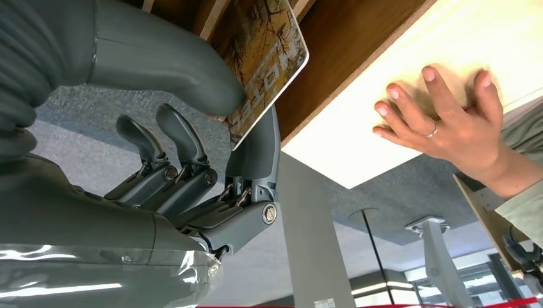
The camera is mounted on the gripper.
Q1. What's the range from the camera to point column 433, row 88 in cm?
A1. Around 29.5 cm

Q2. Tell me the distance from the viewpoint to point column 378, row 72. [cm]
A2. Around 30.6 cm

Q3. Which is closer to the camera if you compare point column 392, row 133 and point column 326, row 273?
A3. Point column 392, row 133

